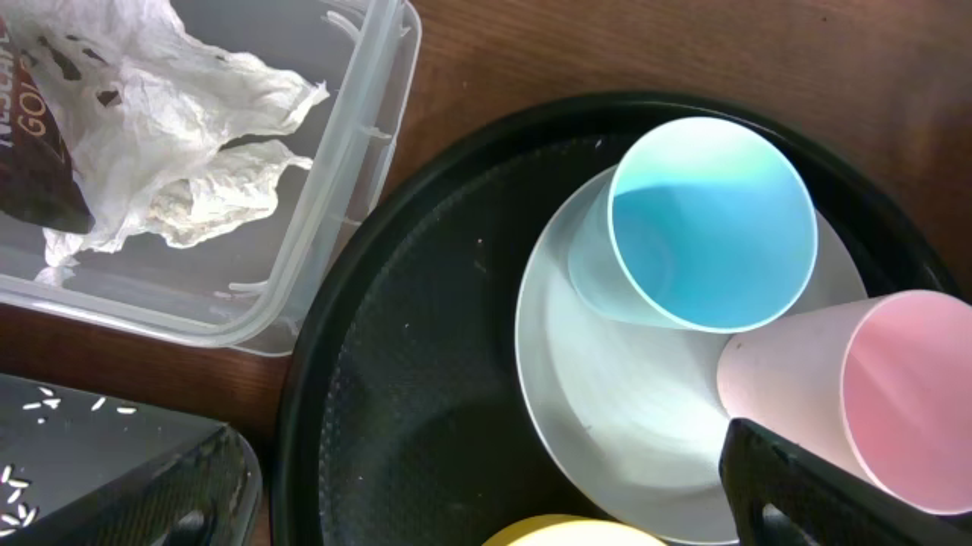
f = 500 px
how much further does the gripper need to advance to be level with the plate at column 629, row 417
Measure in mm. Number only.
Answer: 117
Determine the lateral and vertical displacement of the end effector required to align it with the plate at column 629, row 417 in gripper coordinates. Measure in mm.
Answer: right: 71, down: 99
